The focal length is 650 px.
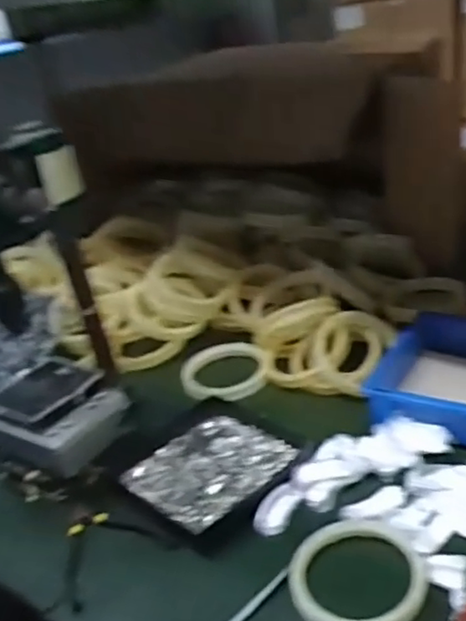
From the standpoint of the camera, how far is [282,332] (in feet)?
3.089

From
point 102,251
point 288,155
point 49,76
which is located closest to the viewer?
point 102,251

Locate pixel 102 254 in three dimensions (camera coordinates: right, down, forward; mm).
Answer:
(-233, -97, 1225)

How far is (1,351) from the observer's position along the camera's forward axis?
3.255ft

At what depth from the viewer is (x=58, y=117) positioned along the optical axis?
1373 millimetres

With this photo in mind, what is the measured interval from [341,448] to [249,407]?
16.5 centimetres

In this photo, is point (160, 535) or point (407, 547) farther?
point (160, 535)

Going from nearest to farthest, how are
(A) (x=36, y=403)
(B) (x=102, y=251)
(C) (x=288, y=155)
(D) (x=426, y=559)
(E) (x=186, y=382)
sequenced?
(D) (x=426, y=559), (A) (x=36, y=403), (E) (x=186, y=382), (B) (x=102, y=251), (C) (x=288, y=155)

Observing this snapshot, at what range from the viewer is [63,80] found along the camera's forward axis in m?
1.596

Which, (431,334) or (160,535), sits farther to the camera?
(431,334)

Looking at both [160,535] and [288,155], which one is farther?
[288,155]

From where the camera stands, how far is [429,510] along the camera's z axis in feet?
2.089

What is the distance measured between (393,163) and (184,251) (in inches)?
15.33

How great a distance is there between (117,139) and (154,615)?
1020 mm

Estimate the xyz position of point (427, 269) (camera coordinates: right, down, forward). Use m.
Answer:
(0.336, -0.069, 1.112)

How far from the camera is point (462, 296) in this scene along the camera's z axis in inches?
37.89

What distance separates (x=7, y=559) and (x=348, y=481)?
1.234 ft

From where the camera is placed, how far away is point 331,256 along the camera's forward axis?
3.891 feet

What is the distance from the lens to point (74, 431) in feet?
2.456

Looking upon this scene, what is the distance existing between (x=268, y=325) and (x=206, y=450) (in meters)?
0.233

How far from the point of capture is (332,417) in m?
0.886

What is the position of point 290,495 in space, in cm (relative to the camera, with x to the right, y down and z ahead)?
(6.3, 20.2, 69.0)

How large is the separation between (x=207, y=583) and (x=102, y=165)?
96.3cm
